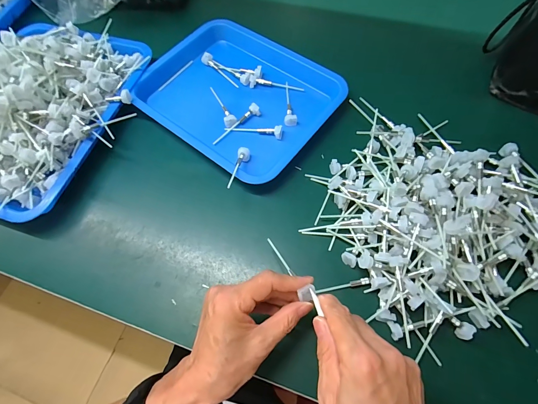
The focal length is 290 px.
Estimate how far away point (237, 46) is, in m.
0.433
